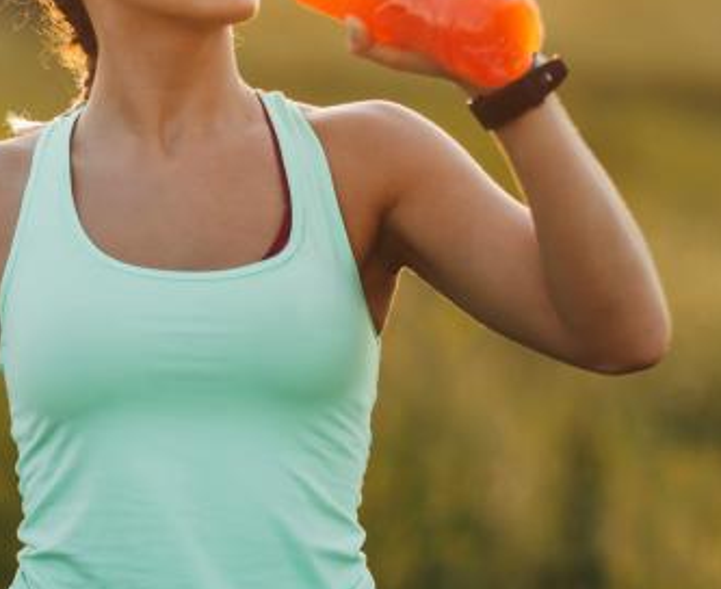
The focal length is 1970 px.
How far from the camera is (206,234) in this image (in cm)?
221

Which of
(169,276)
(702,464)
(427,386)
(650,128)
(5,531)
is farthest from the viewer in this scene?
(650,128)

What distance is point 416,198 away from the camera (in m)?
2.21

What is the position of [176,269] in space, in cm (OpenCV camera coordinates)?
(-21, -3, 219)

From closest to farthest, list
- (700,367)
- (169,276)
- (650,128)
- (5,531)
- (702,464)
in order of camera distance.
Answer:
(169,276), (5,531), (702,464), (700,367), (650,128)

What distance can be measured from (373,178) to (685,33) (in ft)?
52.6

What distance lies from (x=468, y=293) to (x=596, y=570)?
314 cm

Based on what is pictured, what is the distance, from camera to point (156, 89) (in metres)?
2.34

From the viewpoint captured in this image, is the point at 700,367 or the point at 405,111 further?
the point at 700,367

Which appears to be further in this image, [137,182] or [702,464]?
[702,464]

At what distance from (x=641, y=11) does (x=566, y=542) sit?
13774 mm

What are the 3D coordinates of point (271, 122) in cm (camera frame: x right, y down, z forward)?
(-10, -20, 228)

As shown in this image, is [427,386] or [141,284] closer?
[141,284]

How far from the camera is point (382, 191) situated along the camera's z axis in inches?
87.0

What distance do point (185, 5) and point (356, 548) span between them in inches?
25.7

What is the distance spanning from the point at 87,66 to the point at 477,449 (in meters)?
3.49

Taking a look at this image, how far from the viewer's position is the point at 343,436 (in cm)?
220

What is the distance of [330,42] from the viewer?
17.6m

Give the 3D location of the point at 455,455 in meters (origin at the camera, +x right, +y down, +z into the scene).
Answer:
(0.28, 0.47, 5.81)

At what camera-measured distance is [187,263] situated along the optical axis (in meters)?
2.19

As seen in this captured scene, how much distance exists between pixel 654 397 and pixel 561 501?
3.97m

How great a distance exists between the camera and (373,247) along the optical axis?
2262mm

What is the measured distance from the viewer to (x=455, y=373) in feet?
21.8
